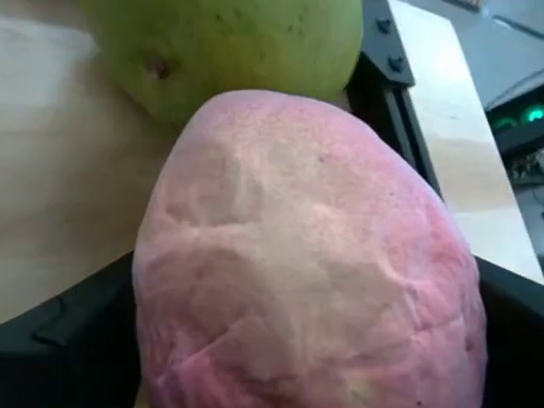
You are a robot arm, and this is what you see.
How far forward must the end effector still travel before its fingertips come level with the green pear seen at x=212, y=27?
1.3 cm.
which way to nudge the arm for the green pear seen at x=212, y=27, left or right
left
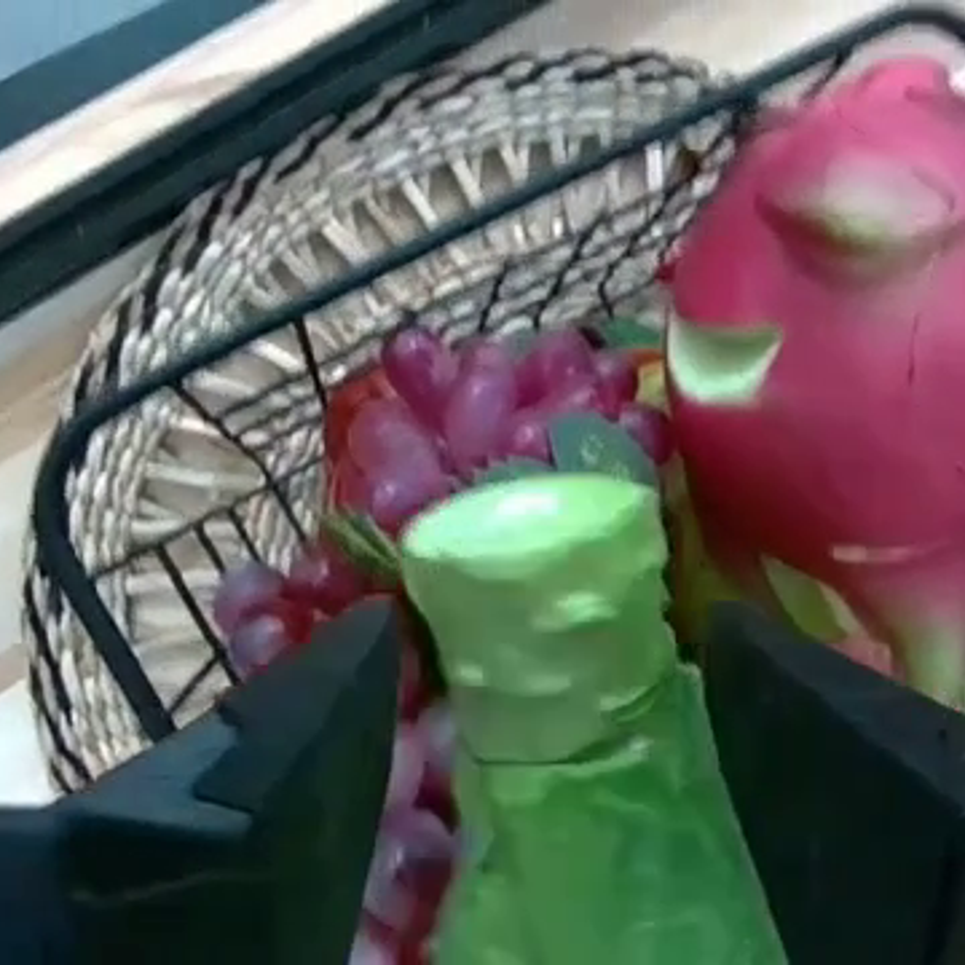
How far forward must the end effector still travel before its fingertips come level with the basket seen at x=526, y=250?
20.4 cm.
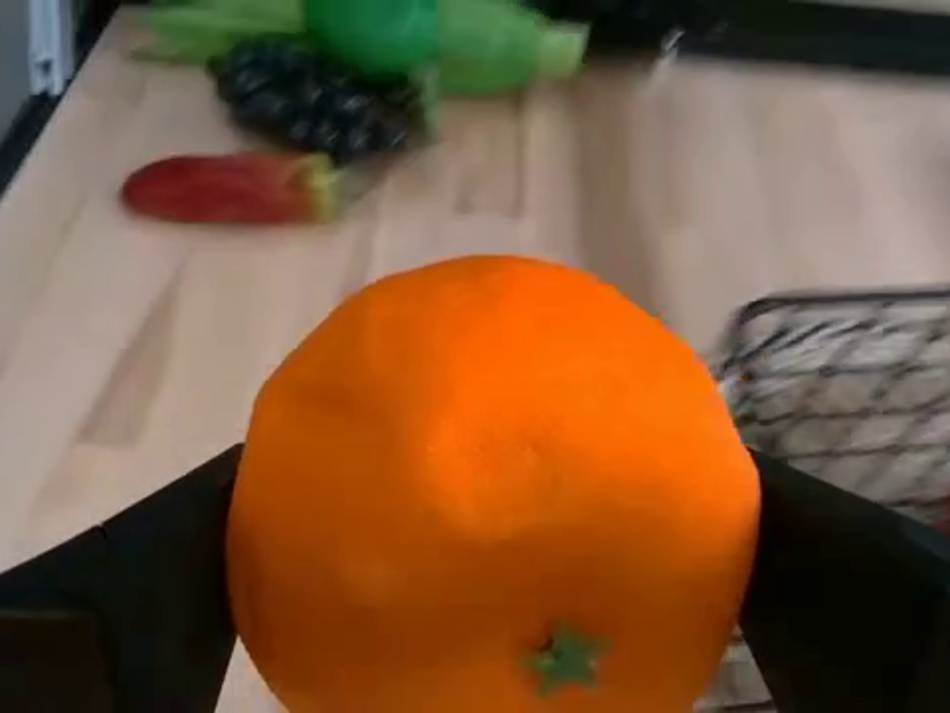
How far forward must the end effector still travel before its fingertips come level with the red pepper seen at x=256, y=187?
27.4 cm.
